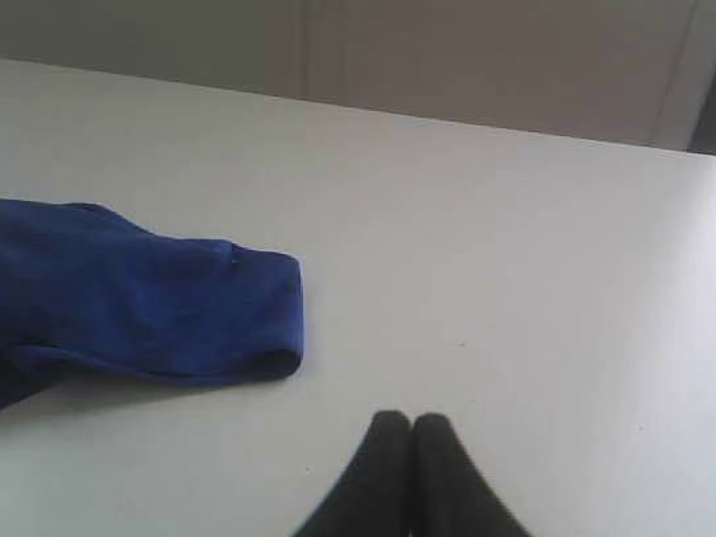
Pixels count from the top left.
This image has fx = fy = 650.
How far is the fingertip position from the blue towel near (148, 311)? 31.1 centimeters
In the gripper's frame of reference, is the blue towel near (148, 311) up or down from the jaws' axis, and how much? down by 7.5 centimeters
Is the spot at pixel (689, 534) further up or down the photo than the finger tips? down
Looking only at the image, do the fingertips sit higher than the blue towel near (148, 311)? no
